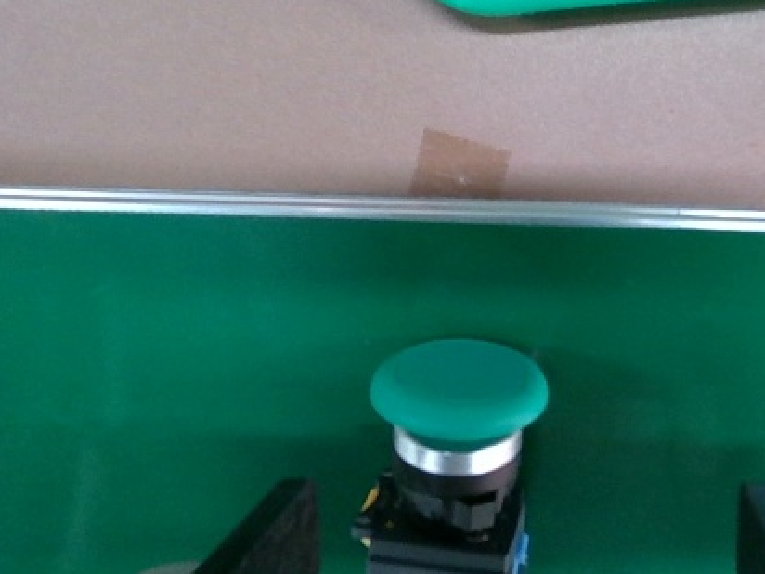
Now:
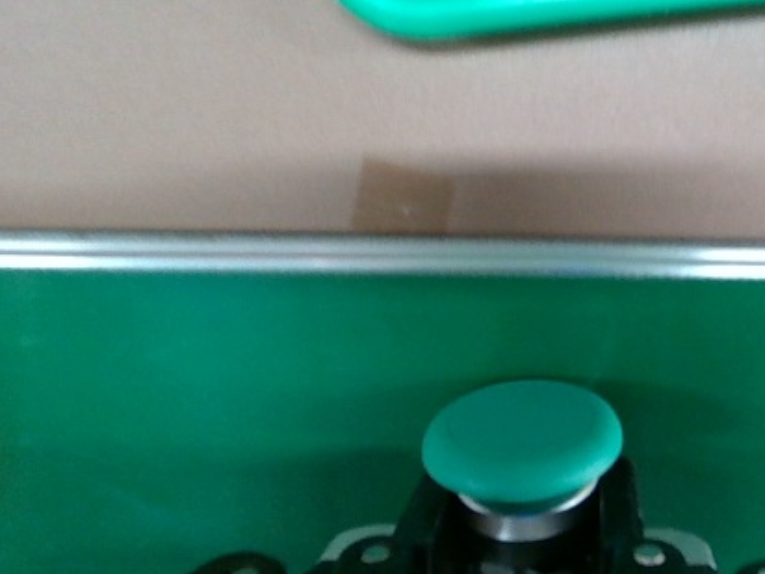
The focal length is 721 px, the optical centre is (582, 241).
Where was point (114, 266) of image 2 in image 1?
[216, 209]
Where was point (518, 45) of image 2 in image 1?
[572, 26]
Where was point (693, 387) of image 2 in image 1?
[741, 331]
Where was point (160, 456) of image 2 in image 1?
[248, 387]
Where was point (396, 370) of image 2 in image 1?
[470, 310]
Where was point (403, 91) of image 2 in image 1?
[463, 67]
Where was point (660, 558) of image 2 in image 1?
on the gripper
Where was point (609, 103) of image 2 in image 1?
[655, 82]
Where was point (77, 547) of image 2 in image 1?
[167, 471]
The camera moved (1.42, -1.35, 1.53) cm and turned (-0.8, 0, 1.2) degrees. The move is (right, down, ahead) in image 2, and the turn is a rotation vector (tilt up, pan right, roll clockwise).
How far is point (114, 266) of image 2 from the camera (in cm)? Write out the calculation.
Match in image 1: (216, 209)
Lens distortion: small
Corrected for the turn = (216, 209) rotated by (0.8, 0, -1.2) degrees = (215, 207)
Disparity in x = 215 - 114 = 101 px
Pixels from centre = 215 - 582 = -367 px
Depth = (focal length * move right - pixels from centre * move ahead) / disparity = (721 * 1.42 - (-367) * 1.53) / 101 = (1023.82 - (-561.51)) / 101 = 1585.33 / 101 = 15.7 cm
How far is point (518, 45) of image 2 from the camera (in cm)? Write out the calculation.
Match in image 1: (572, 26)
Lens distortion: small
Corrected for the turn = (572, 26) rotated by (0.8, 0, -1.2) degrees = (567, 15)
Disparity in x = 567 - 518 = 49 px
Pixels from centre = 567 - 582 = -15 px
Depth = (focal length * move right - pixels from centre * move ahead) / disparity = (721 * 1.42 - (-15) * 1.53) / 49 = (1023.82 - (-22.95)) / 49 = 1046.77 / 49 = 21.4 cm
